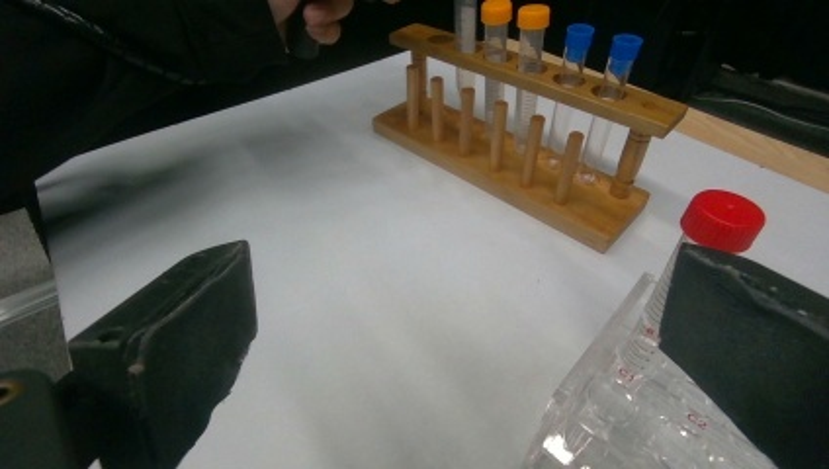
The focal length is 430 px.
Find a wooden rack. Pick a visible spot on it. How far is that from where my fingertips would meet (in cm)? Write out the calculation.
Where the fingertips would meet: at (447, 266), depth ≈ 11.2 cm
Wooden rack: at (589, 210), depth ≈ 30.4 cm
Forward = object depth − fingertip depth = 30.4 − 11.2 = 19.2 cm
Right of the fingertips ≈ 11.8 cm
Down from the fingertips ≈ -2.7 cm
Total distance = √(forward² + right² + down²) = √(19.2² + 11.8² + (-2.7)²) = 22.7 cm
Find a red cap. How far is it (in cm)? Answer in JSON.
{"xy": [724, 219], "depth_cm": 13.2}
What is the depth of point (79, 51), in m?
0.256
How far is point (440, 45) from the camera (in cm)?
34.9
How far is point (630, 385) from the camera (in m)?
0.154
